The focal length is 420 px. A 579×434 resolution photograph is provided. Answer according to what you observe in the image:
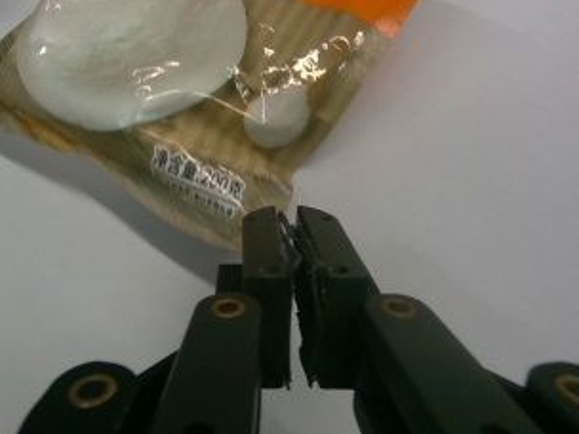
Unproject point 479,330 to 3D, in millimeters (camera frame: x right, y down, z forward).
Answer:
(62, 38, 143)

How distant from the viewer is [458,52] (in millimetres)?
199

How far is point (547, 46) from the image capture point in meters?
0.204

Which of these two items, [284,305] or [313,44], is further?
[313,44]

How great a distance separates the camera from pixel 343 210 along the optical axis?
158mm

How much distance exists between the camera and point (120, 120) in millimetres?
135

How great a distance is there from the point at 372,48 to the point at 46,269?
138mm

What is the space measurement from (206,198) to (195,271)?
2.8 centimetres

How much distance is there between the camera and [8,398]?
0.405 ft

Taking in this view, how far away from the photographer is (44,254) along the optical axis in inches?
5.66

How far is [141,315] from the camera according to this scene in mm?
138

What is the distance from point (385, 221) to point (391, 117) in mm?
49

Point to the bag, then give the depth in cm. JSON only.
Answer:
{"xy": [181, 88], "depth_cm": 14.0}

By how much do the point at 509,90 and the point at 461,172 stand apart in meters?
0.052

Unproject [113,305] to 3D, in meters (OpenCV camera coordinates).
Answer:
(-0.061, 0.031, 0.138)

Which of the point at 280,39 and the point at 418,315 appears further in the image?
the point at 280,39

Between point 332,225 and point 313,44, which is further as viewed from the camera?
point 313,44

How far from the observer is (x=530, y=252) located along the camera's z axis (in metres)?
0.156
